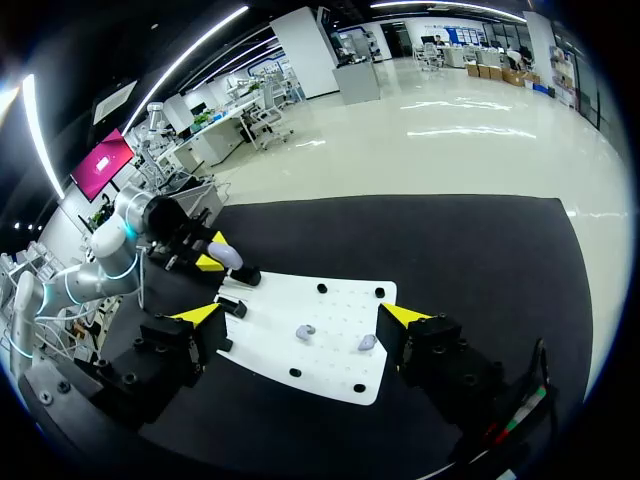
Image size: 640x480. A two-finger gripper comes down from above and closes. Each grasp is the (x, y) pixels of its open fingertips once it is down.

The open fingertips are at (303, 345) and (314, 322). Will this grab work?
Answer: Yes

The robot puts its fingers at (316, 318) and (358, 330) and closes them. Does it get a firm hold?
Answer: No

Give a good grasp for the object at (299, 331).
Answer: [[296, 327], [318, 338]]

